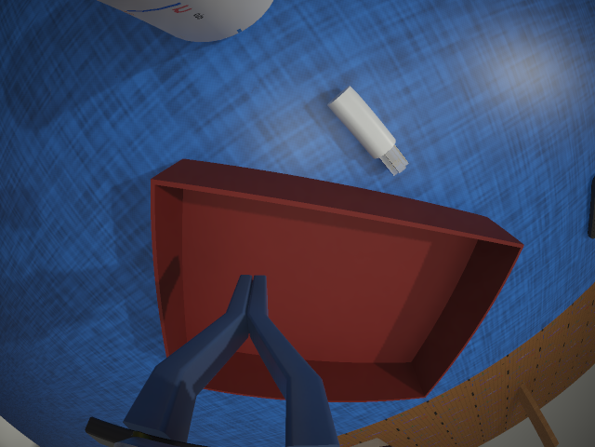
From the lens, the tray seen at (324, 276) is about one hundred eighty-eight millimetres away.
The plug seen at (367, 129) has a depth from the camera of one hundred thirty-nine millimetres.
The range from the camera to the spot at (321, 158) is one hundred fifty-eight millimetres.
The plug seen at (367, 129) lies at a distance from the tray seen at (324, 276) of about ninety-nine millimetres.
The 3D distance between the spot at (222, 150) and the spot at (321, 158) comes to fifty-seven millimetres.
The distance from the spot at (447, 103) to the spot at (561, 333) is two thousand six hundred seventy-eight millimetres.
